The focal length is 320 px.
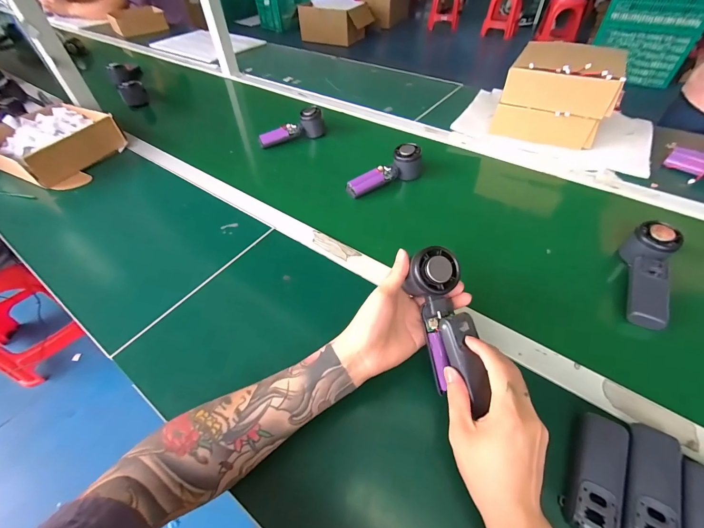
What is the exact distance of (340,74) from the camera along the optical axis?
1.044m

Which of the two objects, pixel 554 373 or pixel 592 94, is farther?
pixel 592 94

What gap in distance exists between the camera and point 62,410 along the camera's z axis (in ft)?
3.598

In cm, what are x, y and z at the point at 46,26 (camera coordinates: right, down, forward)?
(-65.5, -51.0, 69.1)

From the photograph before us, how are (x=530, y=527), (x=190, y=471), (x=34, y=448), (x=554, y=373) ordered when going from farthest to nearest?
(x=34, y=448) > (x=554, y=373) > (x=190, y=471) > (x=530, y=527)

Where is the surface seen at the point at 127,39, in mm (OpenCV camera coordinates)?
(-938, -940, 1347)

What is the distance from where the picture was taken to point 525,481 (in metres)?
0.264

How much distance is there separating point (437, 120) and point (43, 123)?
0.945 m

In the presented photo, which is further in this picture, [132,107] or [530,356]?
[132,107]

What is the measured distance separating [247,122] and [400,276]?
42.05 inches

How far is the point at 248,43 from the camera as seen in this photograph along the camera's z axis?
1208 mm

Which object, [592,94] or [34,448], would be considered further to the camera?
[34,448]

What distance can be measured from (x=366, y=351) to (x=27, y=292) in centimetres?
153.0

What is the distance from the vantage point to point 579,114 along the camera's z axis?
24.73 inches

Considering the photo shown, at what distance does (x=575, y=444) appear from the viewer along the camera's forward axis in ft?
1.093

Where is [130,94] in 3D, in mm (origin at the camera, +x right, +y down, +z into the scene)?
(-616, -471, 896)

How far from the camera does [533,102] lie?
2.151ft

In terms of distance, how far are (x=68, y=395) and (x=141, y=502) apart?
122.7 cm

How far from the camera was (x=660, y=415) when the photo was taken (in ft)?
1.140

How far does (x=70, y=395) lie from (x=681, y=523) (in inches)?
60.94

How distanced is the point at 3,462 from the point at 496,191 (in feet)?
5.496

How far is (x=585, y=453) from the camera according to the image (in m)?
0.322

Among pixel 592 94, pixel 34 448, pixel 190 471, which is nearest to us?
pixel 190 471
